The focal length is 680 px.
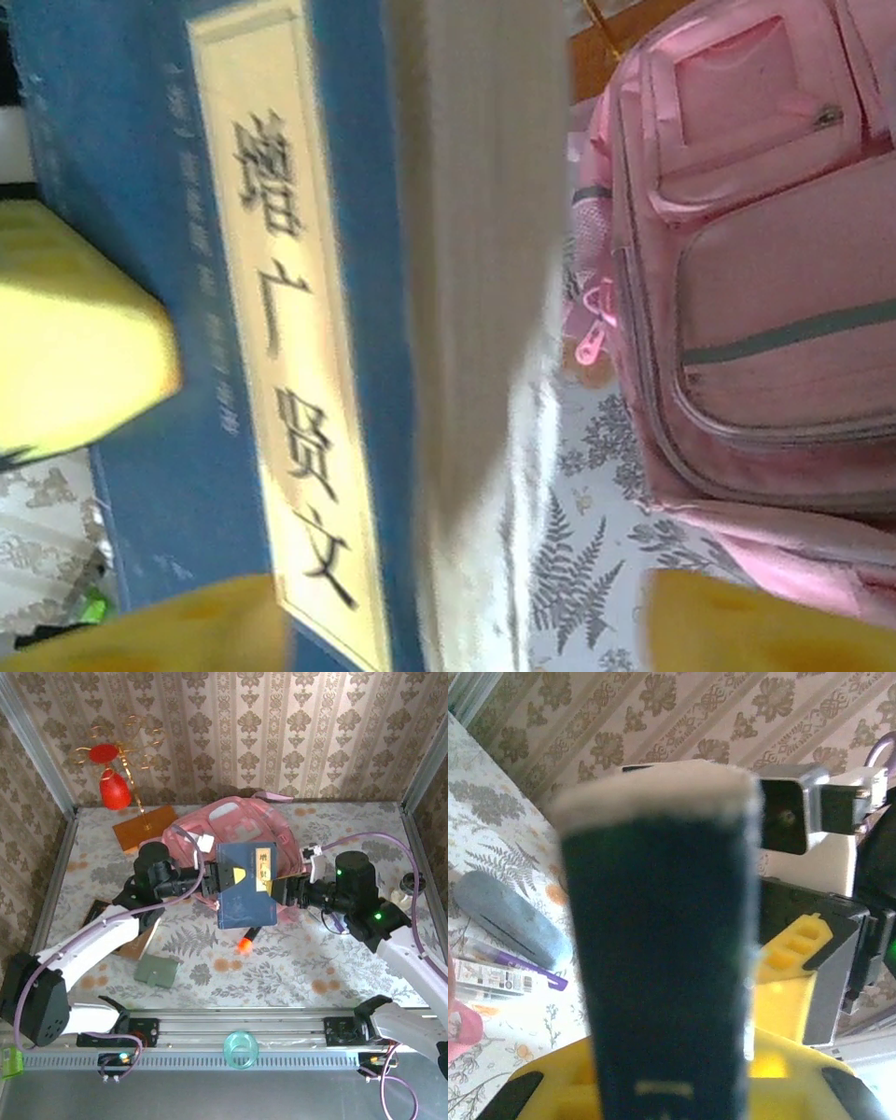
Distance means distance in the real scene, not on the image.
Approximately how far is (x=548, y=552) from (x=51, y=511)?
570mm

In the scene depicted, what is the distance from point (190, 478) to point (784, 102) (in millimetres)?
378

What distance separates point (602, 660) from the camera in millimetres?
345

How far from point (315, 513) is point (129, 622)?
29mm

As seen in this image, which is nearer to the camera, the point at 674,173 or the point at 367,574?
the point at 367,574

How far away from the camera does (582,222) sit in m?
0.46

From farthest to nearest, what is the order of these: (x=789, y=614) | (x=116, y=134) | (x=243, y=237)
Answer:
1. (x=116, y=134)
2. (x=243, y=237)
3. (x=789, y=614)

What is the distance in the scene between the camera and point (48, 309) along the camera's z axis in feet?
0.38

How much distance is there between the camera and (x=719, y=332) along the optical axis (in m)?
0.32

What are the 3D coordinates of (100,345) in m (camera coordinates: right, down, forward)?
(-0.060, 0.002, 0.117)

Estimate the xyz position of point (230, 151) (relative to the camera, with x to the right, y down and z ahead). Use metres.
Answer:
(-0.030, -0.026, 0.095)

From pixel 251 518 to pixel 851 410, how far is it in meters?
0.24

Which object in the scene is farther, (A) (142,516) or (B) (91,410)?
(A) (142,516)

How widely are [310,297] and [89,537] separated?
2.567 ft

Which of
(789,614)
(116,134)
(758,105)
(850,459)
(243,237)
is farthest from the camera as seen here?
(758,105)

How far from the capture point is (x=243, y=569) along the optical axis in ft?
0.39

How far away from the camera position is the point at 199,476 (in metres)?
0.12

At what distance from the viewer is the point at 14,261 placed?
122mm

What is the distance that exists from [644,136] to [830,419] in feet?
0.78

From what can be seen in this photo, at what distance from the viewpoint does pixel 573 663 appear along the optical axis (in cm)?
35.3

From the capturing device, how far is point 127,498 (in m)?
0.15

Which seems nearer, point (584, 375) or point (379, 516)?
point (379, 516)

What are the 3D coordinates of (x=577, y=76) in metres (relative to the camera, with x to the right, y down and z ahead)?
(0.117, -0.233, 0.611)
